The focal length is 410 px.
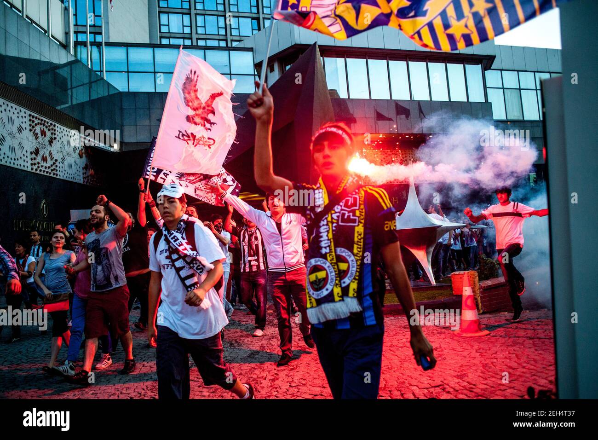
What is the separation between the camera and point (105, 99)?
20672 mm

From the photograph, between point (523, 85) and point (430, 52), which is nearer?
point (430, 52)

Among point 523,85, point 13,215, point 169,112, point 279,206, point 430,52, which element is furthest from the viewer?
point 523,85

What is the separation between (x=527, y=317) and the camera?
6.82 meters

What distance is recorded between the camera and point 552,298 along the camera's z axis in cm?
300

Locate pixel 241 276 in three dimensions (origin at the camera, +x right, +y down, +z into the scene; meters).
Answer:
(-1.10, 1.07, 7.88)

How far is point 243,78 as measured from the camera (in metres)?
25.6

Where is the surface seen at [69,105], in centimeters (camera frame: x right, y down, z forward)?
(-924, -462, 1664)

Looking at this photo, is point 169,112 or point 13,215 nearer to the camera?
point 169,112

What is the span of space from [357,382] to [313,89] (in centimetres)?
774

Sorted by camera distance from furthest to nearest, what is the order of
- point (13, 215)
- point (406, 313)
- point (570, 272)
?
point (13, 215) → point (570, 272) → point (406, 313)

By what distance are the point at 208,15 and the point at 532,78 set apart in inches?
1417

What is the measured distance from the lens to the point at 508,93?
91.7 ft

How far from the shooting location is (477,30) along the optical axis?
2.98 metres

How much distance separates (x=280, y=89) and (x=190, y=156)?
633 cm

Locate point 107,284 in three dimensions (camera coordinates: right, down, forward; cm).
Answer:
(-238, 80, 512)

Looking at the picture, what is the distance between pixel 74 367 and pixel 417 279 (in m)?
11.2

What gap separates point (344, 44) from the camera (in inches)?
882

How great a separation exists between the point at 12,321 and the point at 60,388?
13.4ft

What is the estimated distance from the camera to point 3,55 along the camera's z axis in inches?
504

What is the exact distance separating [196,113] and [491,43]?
26.6m

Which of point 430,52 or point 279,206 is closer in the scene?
point 279,206

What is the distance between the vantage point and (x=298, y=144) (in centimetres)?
902
